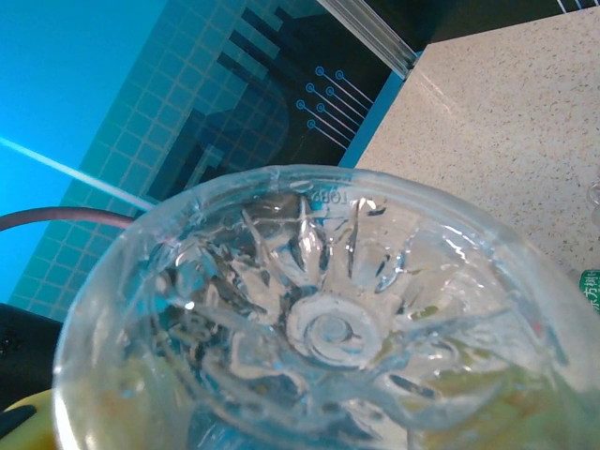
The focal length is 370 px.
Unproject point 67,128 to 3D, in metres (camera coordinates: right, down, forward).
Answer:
(-0.370, -0.158, 0.573)

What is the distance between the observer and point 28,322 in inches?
7.17

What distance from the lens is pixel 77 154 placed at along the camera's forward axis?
23.11 inches

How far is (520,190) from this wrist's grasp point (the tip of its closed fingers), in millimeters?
396

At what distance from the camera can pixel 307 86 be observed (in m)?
0.70

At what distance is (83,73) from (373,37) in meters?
0.51

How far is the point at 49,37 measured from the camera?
535 millimetres

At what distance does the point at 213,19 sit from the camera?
609 mm

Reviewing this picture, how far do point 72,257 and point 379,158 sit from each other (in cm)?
55.6

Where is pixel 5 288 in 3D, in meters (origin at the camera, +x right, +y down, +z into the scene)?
(-0.487, 0.098, 0.597)

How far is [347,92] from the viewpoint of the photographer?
733 mm

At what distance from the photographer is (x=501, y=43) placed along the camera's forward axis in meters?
0.52

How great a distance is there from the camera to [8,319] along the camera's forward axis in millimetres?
176

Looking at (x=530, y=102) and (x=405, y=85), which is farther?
(x=405, y=85)

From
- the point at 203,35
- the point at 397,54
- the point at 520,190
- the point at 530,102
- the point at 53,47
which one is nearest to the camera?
the point at 520,190

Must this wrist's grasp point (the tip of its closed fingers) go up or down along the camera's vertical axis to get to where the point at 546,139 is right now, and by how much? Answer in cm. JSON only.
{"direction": "up", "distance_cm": 13.4}

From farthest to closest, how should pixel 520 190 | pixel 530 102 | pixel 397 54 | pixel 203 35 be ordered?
pixel 397 54 > pixel 203 35 > pixel 530 102 > pixel 520 190

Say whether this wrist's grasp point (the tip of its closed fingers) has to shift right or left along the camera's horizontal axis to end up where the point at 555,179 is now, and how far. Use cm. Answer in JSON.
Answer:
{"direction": "right", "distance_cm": 26.0}

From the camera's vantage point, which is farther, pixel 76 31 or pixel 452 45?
pixel 452 45

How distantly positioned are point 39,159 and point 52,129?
0.05m

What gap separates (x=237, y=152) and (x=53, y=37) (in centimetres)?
32.0

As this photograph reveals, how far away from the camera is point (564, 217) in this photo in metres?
0.35

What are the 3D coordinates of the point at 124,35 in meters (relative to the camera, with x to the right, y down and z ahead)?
(-0.278, -0.304, 0.569)

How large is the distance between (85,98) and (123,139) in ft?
0.26

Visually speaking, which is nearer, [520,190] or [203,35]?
[520,190]

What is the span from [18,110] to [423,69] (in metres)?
0.66

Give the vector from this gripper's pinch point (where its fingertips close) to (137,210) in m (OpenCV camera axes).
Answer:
(-0.291, -0.067, 0.552)
